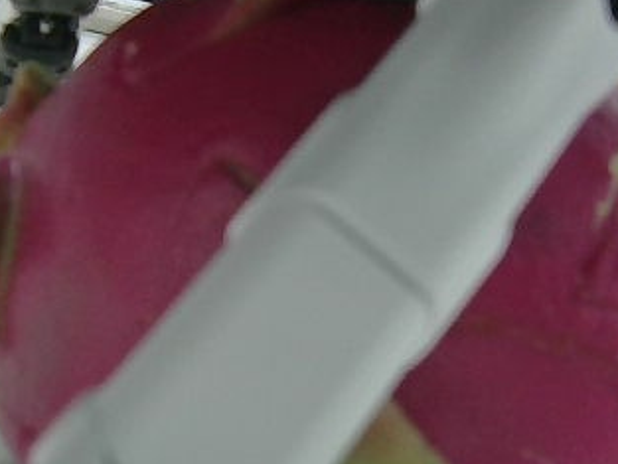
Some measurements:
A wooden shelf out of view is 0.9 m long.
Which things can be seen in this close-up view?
A pale grey-white bar, smooth pinkish-red surfaces that look like fruit, and a dark mechanical-looking part in a corner.

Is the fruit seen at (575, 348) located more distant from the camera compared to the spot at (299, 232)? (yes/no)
Yes

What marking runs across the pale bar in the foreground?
A thin raised ridge or seam line runs across it.

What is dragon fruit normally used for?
Eating

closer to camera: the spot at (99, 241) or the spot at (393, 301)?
spot at (393, 301)

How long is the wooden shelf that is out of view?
0.9 m

